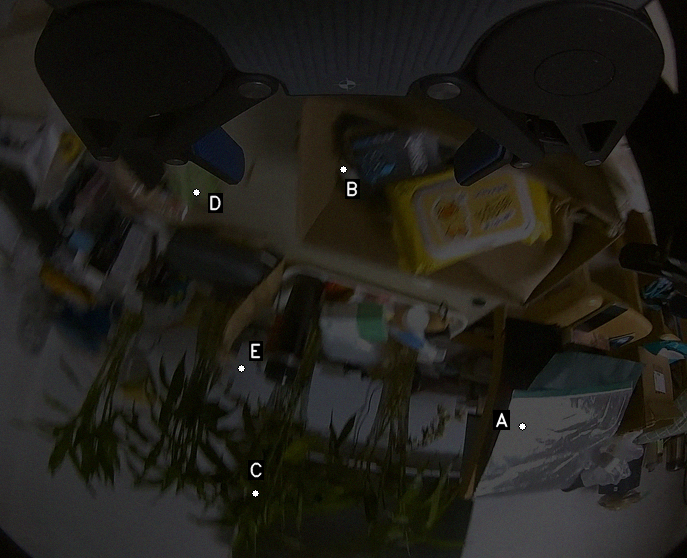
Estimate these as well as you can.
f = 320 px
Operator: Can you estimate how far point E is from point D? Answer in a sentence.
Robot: The direct distance between point D and point E works out to 88.0 cm.
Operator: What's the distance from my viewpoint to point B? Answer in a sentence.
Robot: The estimated depth of point B from the camera is 30.1 cm.
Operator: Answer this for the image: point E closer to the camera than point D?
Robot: No
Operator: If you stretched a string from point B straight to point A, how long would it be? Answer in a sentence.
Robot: The distance from point B to point A is 79.5 cm.
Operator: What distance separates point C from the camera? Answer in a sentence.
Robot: Point C sits 51.9 cm from the camera.
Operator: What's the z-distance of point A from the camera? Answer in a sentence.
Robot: From the lens, point A is about 67.4 cm away.
